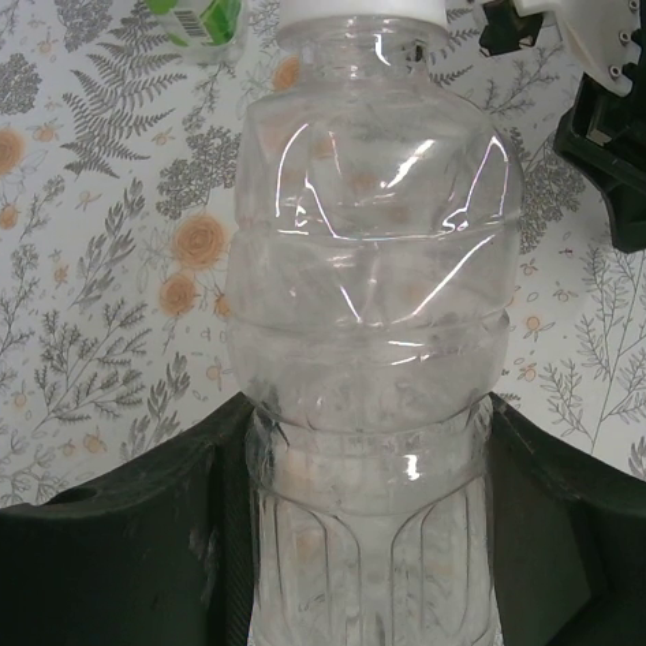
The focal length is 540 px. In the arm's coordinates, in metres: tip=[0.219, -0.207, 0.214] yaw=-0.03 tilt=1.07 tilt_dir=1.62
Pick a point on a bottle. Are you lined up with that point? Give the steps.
Bottle: at (206, 27)
Spot straight below the gripper: (372, 396)
Offset right in the image ~ -0.142 m
Offset up in the image ~ 0.269 m
Image right, in the arm's axes = (cos(yaw), sin(yaw)) = (cos(-0.03), sin(-0.03)) = (1.000, -0.030)
Image up, in the arm's axes = (-sin(yaw), cos(yaw)) = (0.030, 1.000)
Move = offset right * image right + offset up * image up = -0.142 * (1.000, -0.030) + 0.269 * (0.030, 1.000) = (-0.134, 0.273) m
Goal = tip + move = (0.219, -0.207) + (-0.134, 0.273) = (0.085, 0.066) m
Length of the move = sqrt((-0.134)**2 + 0.273**2) = 0.304 m
Lined up (within 0.02 m)? 0.304 >= 0.02, so no
